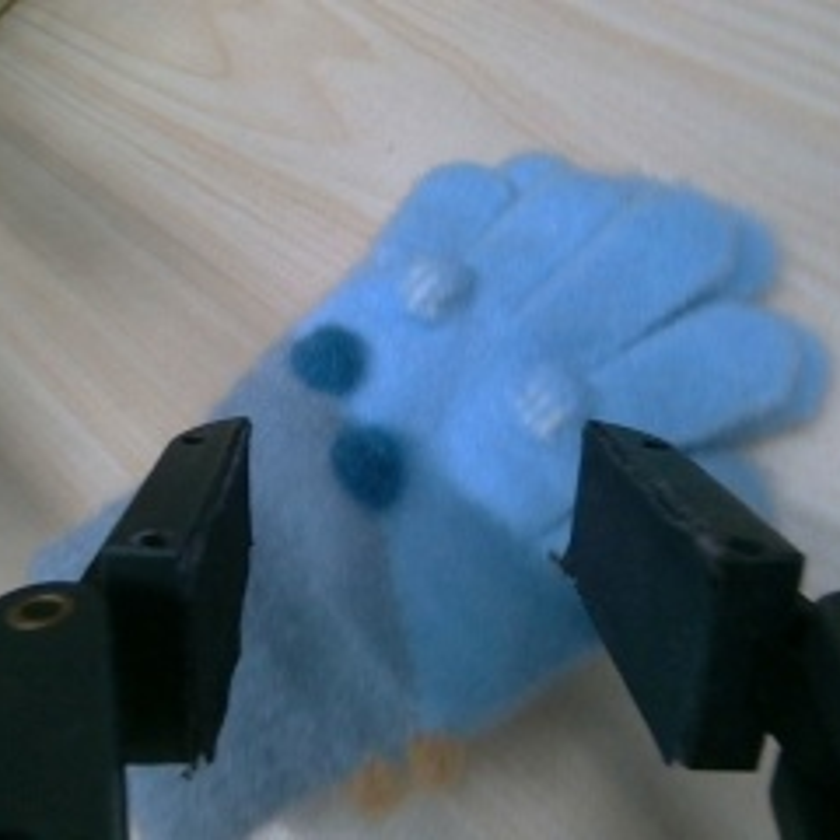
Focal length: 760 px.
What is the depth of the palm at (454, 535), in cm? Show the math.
True size: about 7.3 cm
Endpoints: (292, 333), (564, 671)
Apparent size = sqrt((564 - 292)^2 + (671 - 333)^2) = 434 px
Distance from the camera = focal length * true size / apparent size = 760 * 7.3 / 434 = 12.8 cm
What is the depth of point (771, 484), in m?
0.13
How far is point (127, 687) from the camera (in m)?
0.07
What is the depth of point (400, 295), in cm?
13.7
